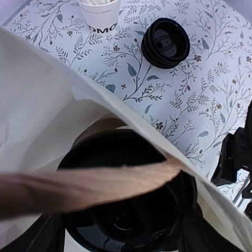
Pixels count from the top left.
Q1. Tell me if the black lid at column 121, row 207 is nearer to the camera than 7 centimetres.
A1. No

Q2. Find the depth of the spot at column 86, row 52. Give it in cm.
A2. 34.6

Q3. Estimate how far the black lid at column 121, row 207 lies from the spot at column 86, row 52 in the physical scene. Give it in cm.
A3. 33.1

